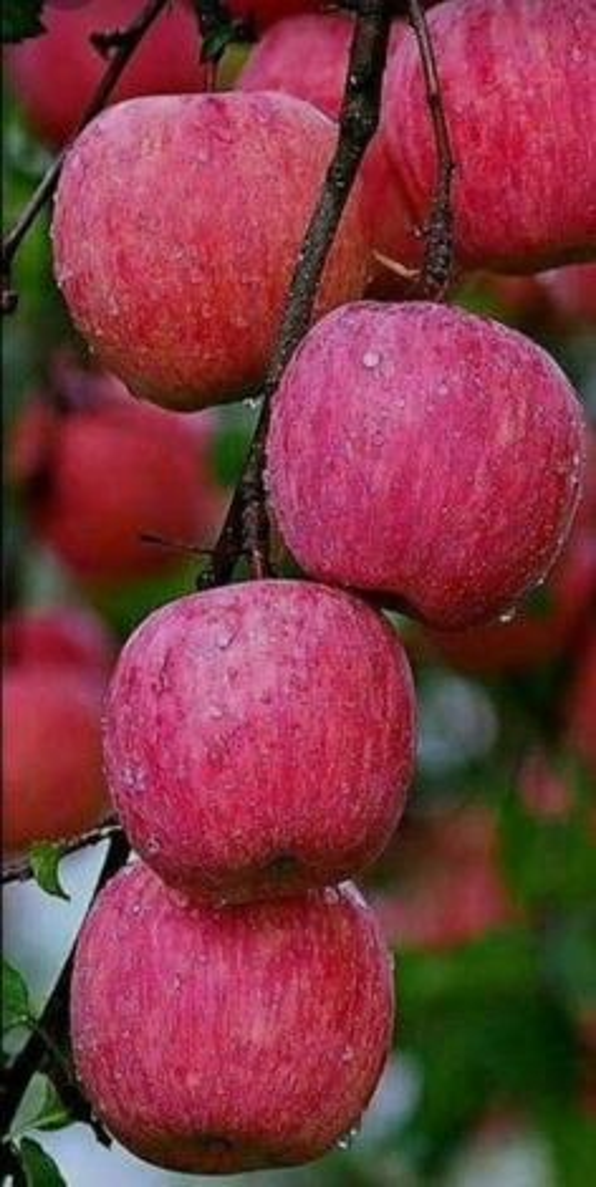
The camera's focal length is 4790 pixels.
### how far is the blurred apple in background near (x=112, y=476) from the pink apple near (x=425, y=458) in real life
[A] 0.16 metres
[B] 0.07 metres
[C] 0.34 metres
[D] 0.73 metres
D

### Judging by the image, how wide do you think the blurred apple in background near (x=112, y=476) is?
[A] 0.15 metres
[B] 0.09 metres
B

### Depth to the pink apple near (x=425, y=458), please.
[A] 0.64 metres
[B] 3.24 metres
[C] 1.88 metres
[D] 1.10 metres
D

### How much is the width of the pink apple near (x=425, y=458)?
[A] 0.39 metres
[B] 0.08 metres
[C] 0.13 metres
[D] 0.23 metres
B

### What is the depth value of the blurred apple in background near (x=112, y=476)?
[A] 0.91 metres
[B] 3.67 metres
[C] 1.82 metres
C

